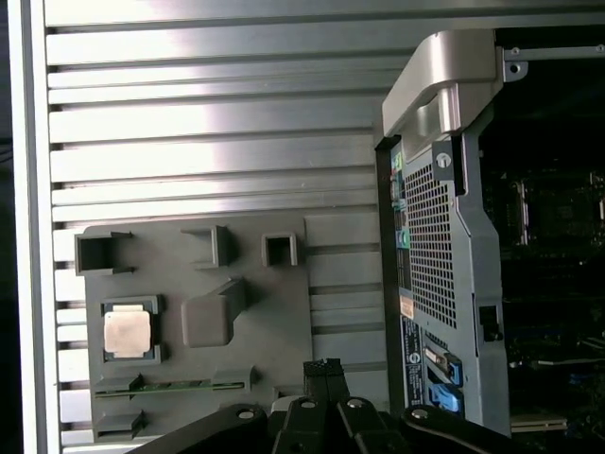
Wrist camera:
Input: depth of the cpu at (128, 332)
(Unit: mm) A rough figure will do. Reply in plain English.
Output: I'd say 350 mm.
Input: Give me the range from the camera to the spot at pixel (447, 26). (Unit: mm) A rough figure will do. Reply in plain English.
Output: That's 389 mm.
Input: Which is closer to the camera if you compare the spot at pixel (493, 257) and the spot at pixel (528, 340)? Reply in plain English.
Output: The spot at pixel (493, 257), by the look of it.
Input: How far off is the spot at pixel (208, 103) from whoever took this picture, in mm? A rough figure will do. Reply in plain English.
Output: Looks like 381 mm.
Input: Quick one: the spot at pixel (140, 323) nearer the lens than the spot at pixel (579, 41)?
Output: no
Input: So how far away from us is the spot at pixel (431, 353) in this picture, in mm? A rough figure will do. Reply in plain English.
Output: Depth: 324 mm.
